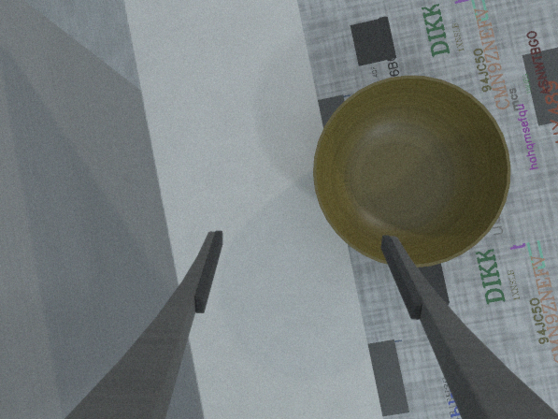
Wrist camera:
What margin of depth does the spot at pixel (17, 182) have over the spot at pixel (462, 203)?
~18.1 centimetres.
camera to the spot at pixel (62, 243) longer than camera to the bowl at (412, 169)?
Yes.
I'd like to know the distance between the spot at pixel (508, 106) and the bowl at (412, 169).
~12.4 centimetres.
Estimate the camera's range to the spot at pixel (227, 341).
~49.3 centimetres.
